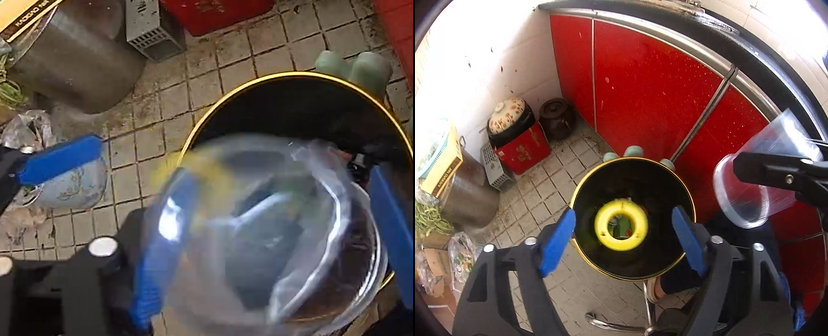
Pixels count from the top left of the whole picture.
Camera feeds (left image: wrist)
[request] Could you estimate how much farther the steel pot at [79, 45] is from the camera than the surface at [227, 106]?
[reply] 46.7 centimetres
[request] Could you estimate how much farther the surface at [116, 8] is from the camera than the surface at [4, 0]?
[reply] 28.9 centimetres
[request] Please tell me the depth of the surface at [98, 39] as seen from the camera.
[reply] 89.7 centimetres
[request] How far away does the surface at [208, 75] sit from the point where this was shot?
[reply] 98.2 centimetres
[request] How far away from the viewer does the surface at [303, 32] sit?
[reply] 87.9 centimetres
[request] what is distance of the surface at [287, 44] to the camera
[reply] 89.4 centimetres
